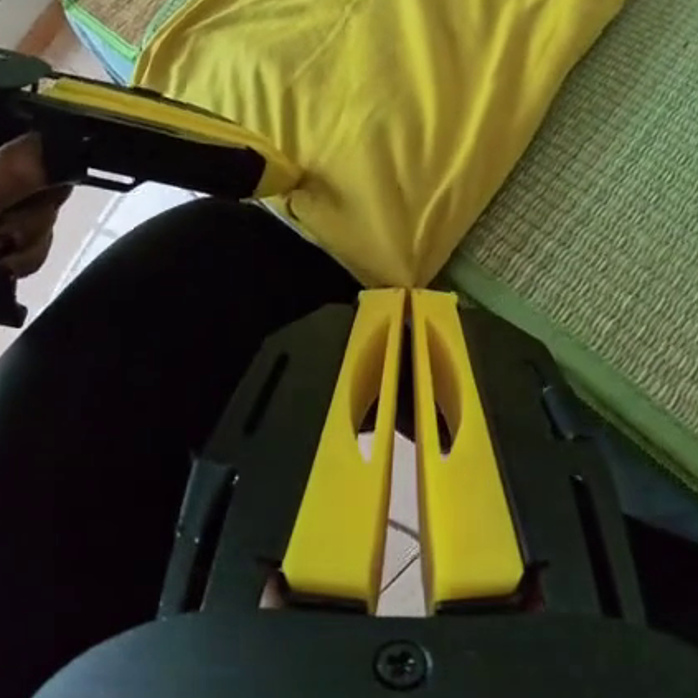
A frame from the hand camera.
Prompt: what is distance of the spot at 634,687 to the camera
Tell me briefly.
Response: The spot at 634,687 appears at a camera distance of 4.1 centimeters.

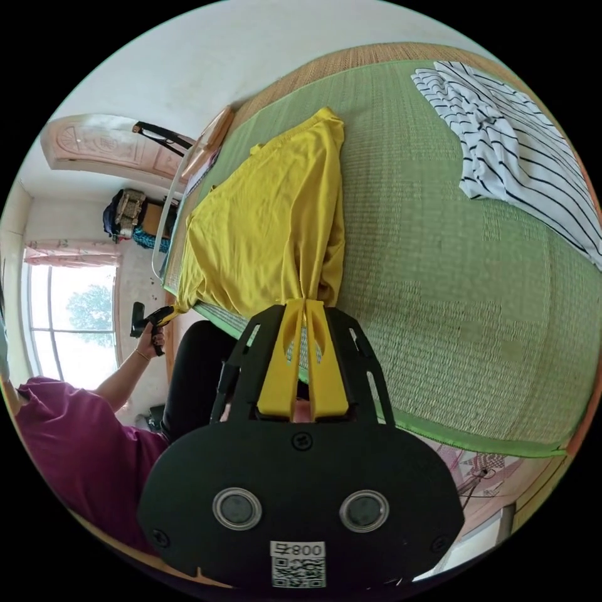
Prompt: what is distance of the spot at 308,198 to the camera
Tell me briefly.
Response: The spot at 308,198 appears at a camera distance of 21.0 centimeters.

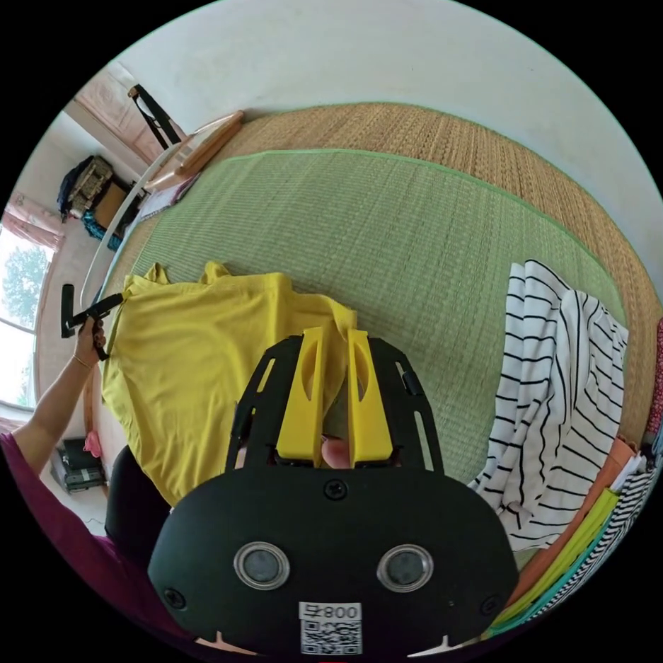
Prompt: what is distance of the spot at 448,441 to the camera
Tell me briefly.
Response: The spot at 448,441 appears at a camera distance of 16.9 centimeters.

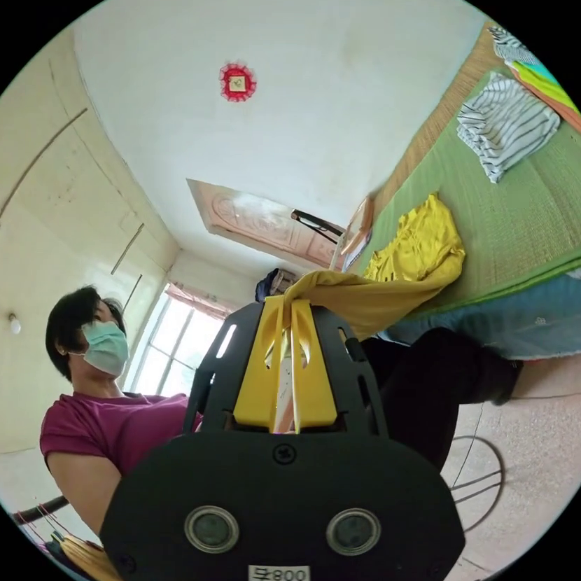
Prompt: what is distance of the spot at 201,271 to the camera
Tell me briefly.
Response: The spot at 201,271 appears at a camera distance of 343.1 centimeters.

